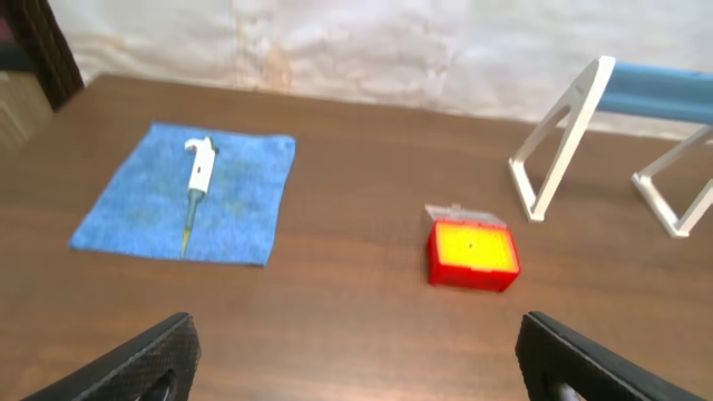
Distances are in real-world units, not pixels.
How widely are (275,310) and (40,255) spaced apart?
1.158 ft

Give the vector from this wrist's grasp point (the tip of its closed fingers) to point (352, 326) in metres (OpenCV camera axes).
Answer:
(0.005, 0.137, 0.401)

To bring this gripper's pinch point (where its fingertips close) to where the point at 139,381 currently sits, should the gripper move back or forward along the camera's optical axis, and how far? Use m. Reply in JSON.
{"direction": "back", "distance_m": 0.020}

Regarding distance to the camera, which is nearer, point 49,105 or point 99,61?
point 99,61

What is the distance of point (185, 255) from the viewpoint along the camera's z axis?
542 mm

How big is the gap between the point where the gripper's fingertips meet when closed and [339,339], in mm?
415

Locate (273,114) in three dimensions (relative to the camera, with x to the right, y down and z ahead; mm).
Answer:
(-168, -196, 807)

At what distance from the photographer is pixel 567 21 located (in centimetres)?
73.8

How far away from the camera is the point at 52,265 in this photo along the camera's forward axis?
510 mm

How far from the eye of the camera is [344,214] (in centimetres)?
63.3

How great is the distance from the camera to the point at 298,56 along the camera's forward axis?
81.1 centimetres

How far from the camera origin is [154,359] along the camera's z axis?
81 millimetres

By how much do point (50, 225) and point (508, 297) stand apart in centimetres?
71.5

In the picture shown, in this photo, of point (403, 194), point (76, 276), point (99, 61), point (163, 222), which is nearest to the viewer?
point (76, 276)

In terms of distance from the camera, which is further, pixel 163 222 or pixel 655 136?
pixel 655 136

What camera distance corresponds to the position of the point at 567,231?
66.0 centimetres

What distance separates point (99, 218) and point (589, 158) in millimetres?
988

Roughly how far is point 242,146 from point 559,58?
0.711 metres

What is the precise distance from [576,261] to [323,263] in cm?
43.2

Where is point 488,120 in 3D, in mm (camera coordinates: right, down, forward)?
(342, -198, 883)

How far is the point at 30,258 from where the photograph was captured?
1.683ft

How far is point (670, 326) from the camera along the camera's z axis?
1.790 ft

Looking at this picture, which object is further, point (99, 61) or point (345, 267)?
point (99, 61)

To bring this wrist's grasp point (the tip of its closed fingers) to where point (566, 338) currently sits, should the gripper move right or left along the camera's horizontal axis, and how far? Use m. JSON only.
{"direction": "right", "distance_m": 0.045}

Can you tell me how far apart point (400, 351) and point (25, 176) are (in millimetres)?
682

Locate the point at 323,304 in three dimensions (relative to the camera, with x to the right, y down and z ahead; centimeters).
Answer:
(-3.6, 14.7, 51.5)

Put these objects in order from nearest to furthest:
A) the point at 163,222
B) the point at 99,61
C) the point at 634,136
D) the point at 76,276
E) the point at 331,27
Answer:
1. the point at 76,276
2. the point at 163,222
3. the point at 331,27
4. the point at 99,61
5. the point at 634,136
